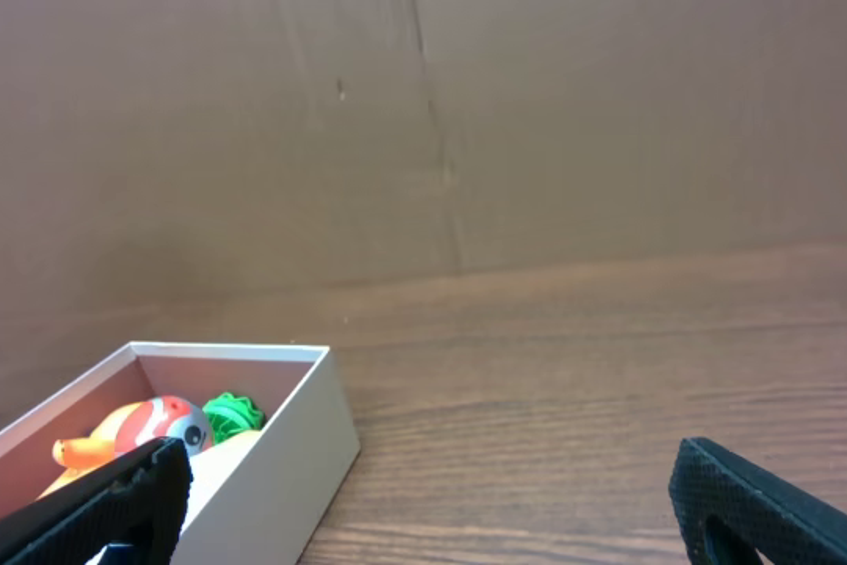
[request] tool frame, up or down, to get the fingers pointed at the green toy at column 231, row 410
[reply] down
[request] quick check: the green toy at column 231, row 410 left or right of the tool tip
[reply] left
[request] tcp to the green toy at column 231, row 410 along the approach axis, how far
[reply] around 227 mm
